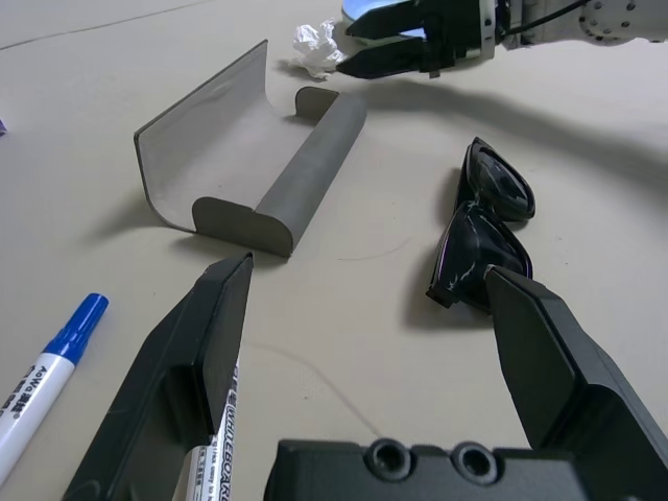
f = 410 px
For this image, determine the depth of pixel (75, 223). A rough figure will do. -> Its depth is about 23 cm.
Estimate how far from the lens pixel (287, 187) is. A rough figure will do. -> I'd say 22 cm.
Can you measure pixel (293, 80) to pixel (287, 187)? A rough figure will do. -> The distance is about 20 cm.
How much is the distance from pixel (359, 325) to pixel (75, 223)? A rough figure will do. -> Straight line: 17 cm.
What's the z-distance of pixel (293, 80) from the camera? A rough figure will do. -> I'd say 38 cm.
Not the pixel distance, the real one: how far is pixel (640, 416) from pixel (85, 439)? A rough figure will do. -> I'd say 17 cm.
